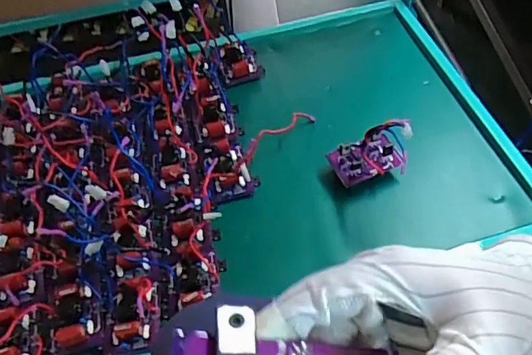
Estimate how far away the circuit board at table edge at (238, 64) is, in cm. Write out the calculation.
Edges: (235, 41), (245, 83)
Actual size ≈ 7.4 cm
Apparent size = √((245 - 235)² + (83 - 41)²) = 43 px
Focal length ≈ 500 px
Depth = focal length · actual size / apparent size = 500 · 7.4 / 43 = 86.0 cm
